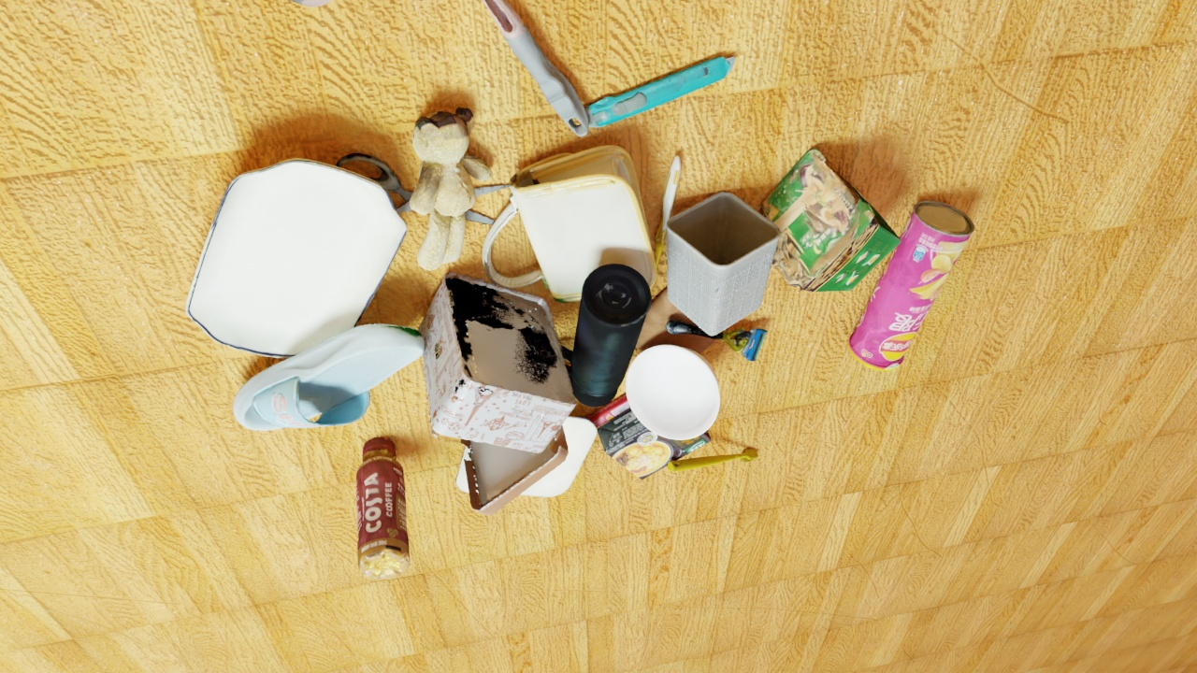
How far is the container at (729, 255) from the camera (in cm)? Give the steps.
Edge pixels: (721, 192), (720, 332)
Physical size ≈ 14.9 cm
Apparent size = √((721 − 720)² + (332 − 192)²) = 140 px
Focal length ≈ 860 px
Distance from the camera = focal length × physical size / apparent size = 860 × 14.9 / 140 = 91.5 cm
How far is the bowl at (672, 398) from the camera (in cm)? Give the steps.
Edge pixels: (625, 393), (720, 393)
Physical size ≈ 11.3 cm
Apparent size = 720 − 625 = 95 px
Distance from the camera = focal length × physical size / apparent size = 860 × 11.3 / 95 = 102.3 cm
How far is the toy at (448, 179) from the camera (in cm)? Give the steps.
Edge pixels: (444, 111), (435, 269)
Physical size ≈ 14.7 cm
Apparent size = √((444 − 435)² + (269 − 111)²) = 158 px
Distance from the camera = focal length × physical size / apparent size = 860 × 14.7 / 158 = 80.0 cm
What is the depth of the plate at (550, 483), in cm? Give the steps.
Edge pixels: (457, 488), (597, 430)
Physical size ≈ 19.7 cm
Apparent size = √((597 − 457)² + (488 − 430)²) = 152 px
Distance from the camera = focal length × physical size / apparent size = 860 × 19.7 / 152 = 111.5 cm
